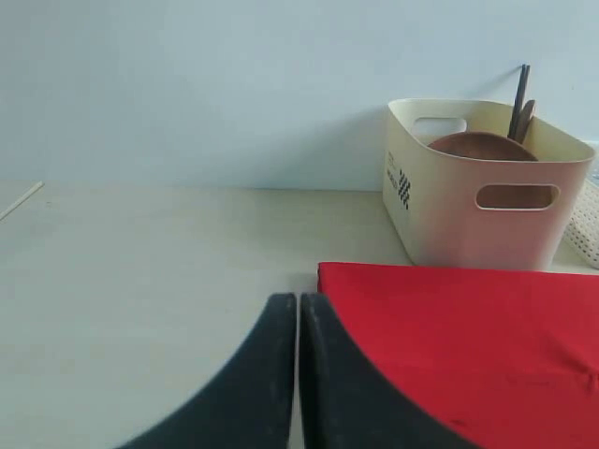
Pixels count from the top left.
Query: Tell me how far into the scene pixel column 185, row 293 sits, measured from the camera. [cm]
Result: 46.7
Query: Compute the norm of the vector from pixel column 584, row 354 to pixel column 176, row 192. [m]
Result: 0.534
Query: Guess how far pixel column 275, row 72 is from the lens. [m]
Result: 0.624
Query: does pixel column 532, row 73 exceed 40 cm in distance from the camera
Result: Yes.
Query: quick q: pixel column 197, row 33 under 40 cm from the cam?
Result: No.
